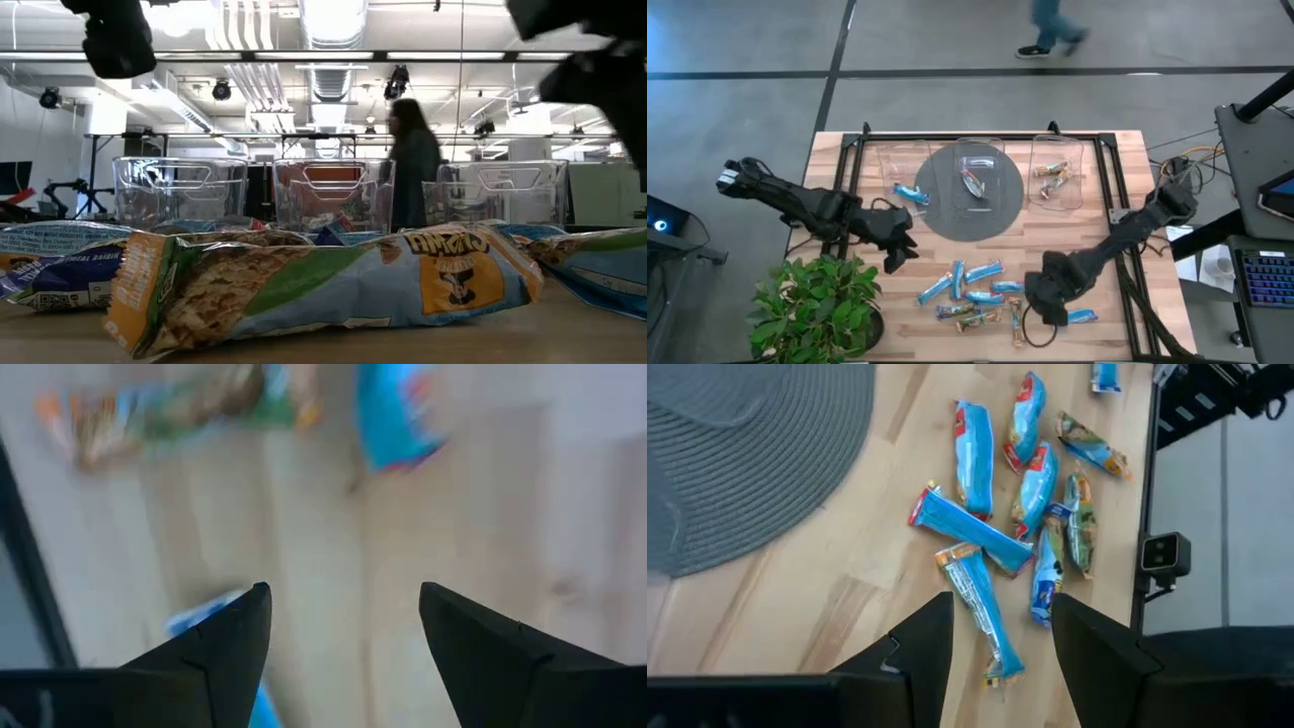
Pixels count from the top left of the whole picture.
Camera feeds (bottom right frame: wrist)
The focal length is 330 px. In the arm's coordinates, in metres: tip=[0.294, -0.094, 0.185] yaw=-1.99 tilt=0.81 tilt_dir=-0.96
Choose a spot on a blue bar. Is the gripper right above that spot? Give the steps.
Blue bar: at (980, 601)
Spot straight below the gripper: (880, 635)
Gap right in the picture ≈ 0.075 m
Gap up in the picture ≈ 0.028 m
Picture right, in the arm's axes = (cos(yaw), sin(yaw)) = (cos(-1.99), sin(-1.99)) = (-0.407, -0.913)
Picture up, in the arm's axes = (-sin(yaw), cos(yaw)) = (0.913, -0.407)
Move = gap right × picture right + gap up × picture up = 0.075 × (-0.407, -0.913) + 0.028 × (0.913, -0.407) = (-0.005, -0.080) m
Target = tip + move = (0.294, -0.094) + (-0.005, -0.080) = (0.289, -0.174) m
Distance to move = √((-0.005)² + (-0.080)²) = 0.080 m
Lined up (within 0.02 m)? 0.080 ≥ 0.02, so no
